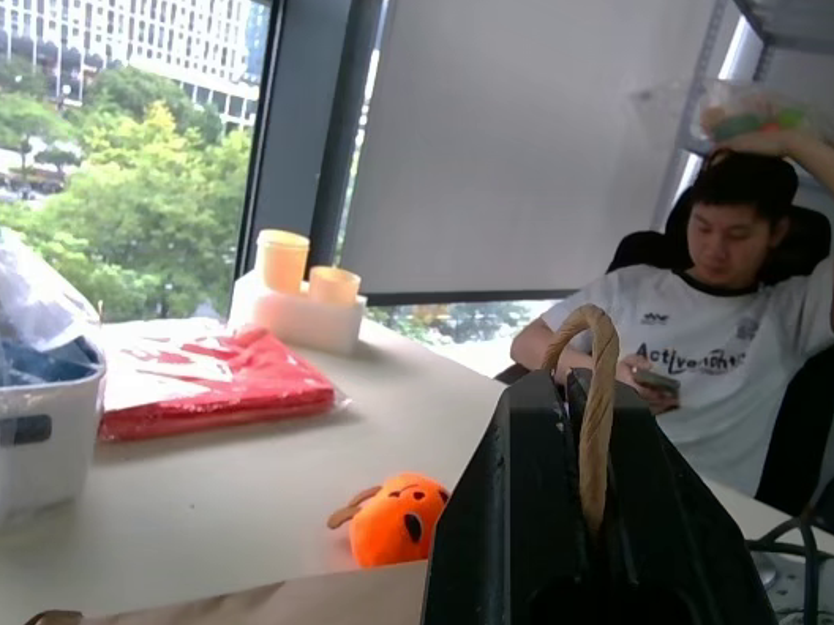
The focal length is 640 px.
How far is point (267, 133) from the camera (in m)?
1.04
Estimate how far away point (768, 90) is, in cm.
142.6
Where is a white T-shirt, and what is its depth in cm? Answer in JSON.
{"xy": [735, 349], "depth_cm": 103.8}
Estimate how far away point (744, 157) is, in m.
0.94
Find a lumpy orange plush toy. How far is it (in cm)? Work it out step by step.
Position in the image: (394, 516)
Edge pixels: (354, 556), (442, 486)
Size in the image = √((442 − 354)² + (556 − 486)²) = 112 px
Actual size ≈ 7.3 cm
Distance from the camera = focal length × actual size ÷ size in the image = 640 × 7.3 ÷ 112 = 41.7 cm
